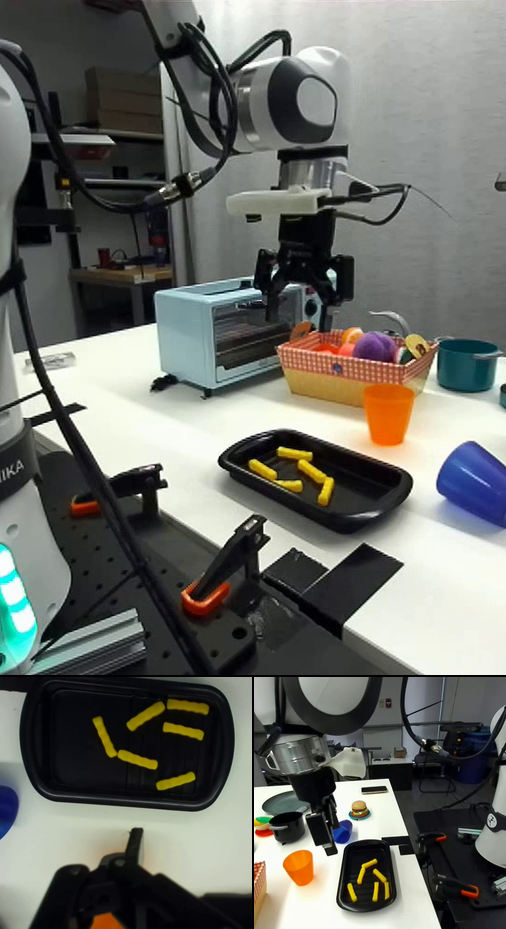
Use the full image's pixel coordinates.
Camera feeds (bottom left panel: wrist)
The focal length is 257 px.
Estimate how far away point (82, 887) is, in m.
0.10
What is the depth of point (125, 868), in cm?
11.2
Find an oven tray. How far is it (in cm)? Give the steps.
Location: (76, 771)
Edges: (19, 733), (234, 749)
Apparent span = √((234 - 19)² + (749 - 733)²) = 216 px
Actual span ≈ 26.2 cm
Distance = focal length × actual span / apparent span = 257 × 26.2 / 216 = 31.2 cm
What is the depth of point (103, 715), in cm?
33.3
